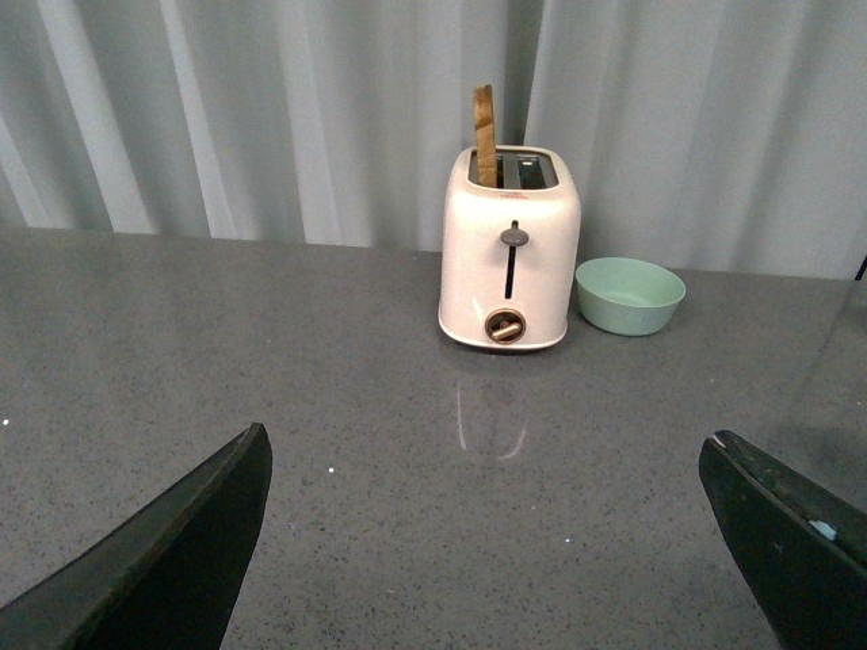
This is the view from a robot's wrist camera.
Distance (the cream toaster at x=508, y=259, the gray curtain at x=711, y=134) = 365mm.
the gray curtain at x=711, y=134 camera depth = 654mm.
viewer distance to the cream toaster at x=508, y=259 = 486mm.
